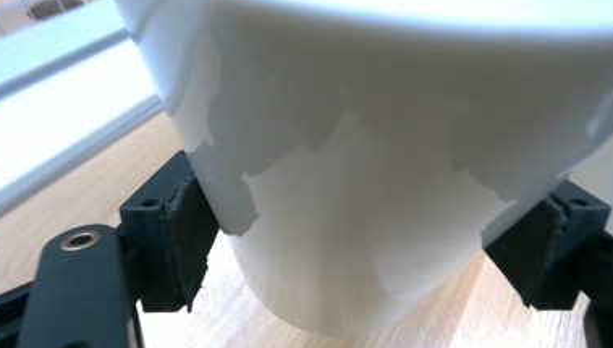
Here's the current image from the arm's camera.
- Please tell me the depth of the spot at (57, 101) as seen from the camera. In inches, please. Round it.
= 10
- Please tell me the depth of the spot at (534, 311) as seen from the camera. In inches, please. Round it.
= 6
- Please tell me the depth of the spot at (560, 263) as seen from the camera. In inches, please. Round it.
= 3
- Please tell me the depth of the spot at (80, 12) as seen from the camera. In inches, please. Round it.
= 12
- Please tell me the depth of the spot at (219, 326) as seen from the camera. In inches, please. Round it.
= 6
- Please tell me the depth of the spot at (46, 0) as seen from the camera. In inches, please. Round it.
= 14
